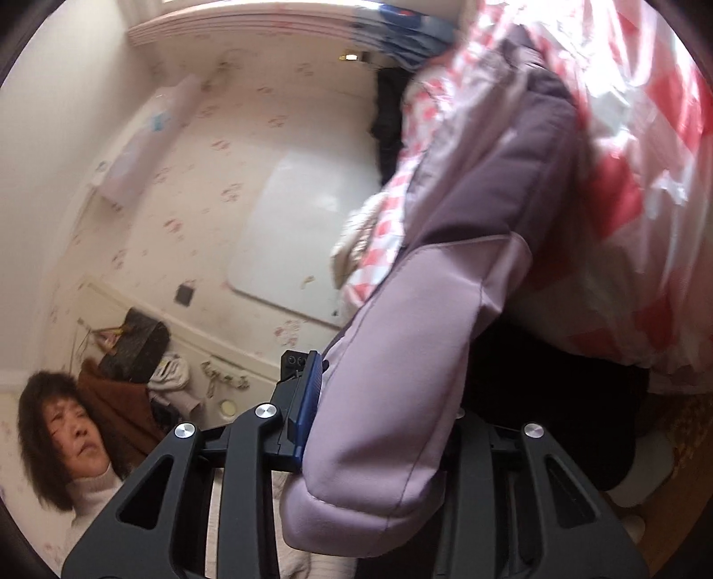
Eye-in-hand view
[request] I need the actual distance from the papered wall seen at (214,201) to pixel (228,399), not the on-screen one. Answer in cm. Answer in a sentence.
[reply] The papered wall seen at (214,201) and pixel (228,399) are 95.7 centimeters apart.
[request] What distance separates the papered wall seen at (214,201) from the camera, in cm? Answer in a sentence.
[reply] Seen from the camera, the papered wall seen at (214,201) lies at a depth of 120.3 centimeters.
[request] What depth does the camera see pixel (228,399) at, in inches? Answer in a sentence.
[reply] Pixel (228,399) has a depth from the camera of 41.3 inches.
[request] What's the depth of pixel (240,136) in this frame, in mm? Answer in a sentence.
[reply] From the viewpoint of this photo, pixel (240,136) is 1291 millimeters away.
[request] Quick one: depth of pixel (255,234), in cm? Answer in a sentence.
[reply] The estimated depth of pixel (255,234) from the camera is 118.7 centimeters.
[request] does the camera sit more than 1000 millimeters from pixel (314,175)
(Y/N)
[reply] Y
